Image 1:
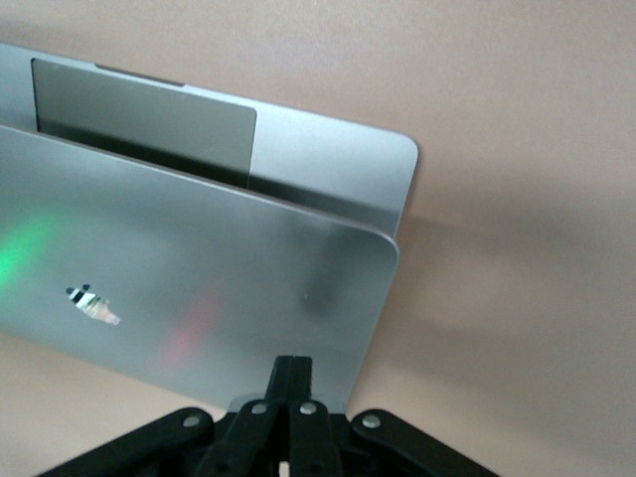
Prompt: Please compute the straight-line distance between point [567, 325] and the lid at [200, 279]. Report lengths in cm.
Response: Estimated: 19.8 cm.

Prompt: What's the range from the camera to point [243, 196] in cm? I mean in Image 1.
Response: The depth is 16.2 cm.

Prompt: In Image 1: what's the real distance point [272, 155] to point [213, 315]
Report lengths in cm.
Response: Roughly 8.9 cm.

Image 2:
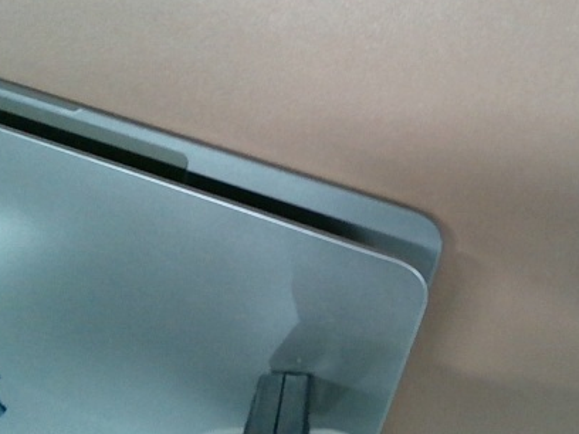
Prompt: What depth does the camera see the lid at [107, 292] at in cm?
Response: 18.8 cm.

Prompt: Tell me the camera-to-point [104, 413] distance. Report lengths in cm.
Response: That's 20.8 cm.

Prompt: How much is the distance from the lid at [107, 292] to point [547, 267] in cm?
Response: Best guess: 14.1 cm.

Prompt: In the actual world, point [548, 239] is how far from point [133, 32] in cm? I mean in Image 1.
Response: About 24.4 cm, straight-line.

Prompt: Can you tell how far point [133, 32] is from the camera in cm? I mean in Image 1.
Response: Roughly 20.4 cm from the viewpoint.

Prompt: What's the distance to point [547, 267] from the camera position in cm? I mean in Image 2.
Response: 16.1 cm, roughly.

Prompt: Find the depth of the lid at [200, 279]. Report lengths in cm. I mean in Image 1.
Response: Around 18.6 cm.

